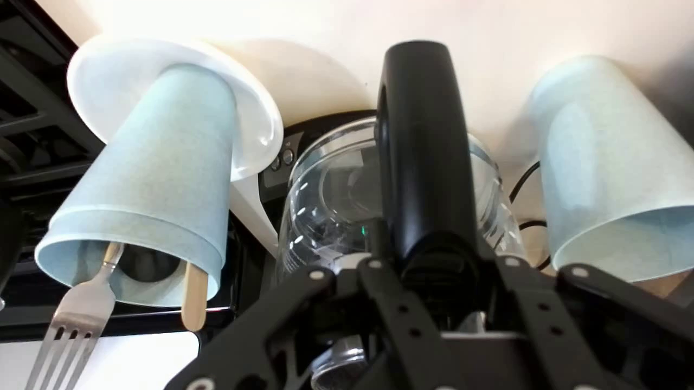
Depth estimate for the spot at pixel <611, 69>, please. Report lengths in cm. 25.8 cm or so.
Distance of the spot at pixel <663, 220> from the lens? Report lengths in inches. The spot at pixel <663, 220> sits about 9.3 in away.
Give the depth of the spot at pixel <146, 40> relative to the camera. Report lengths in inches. It's 9.5 in away.
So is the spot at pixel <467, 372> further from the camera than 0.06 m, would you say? yes
